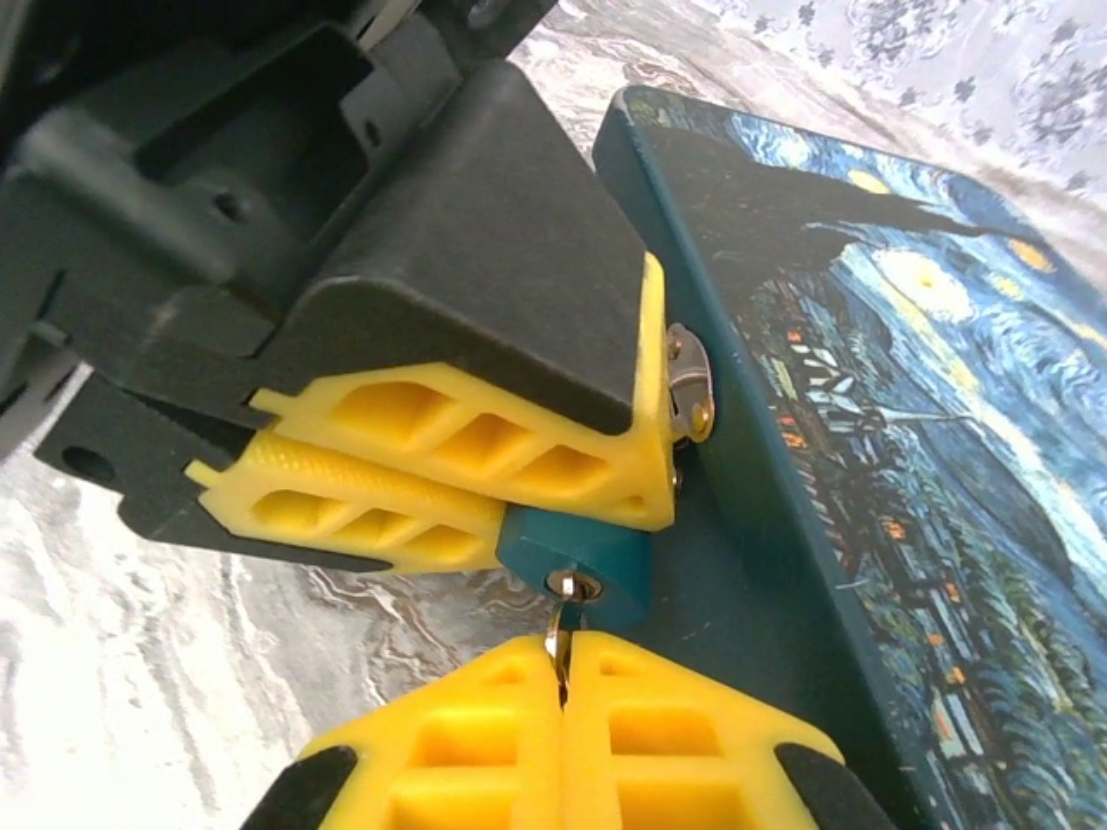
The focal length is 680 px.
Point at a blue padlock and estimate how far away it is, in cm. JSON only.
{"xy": [543, 545], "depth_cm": 9.1}
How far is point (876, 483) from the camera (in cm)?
10.7
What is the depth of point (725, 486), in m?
0.11
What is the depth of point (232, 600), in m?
0.15
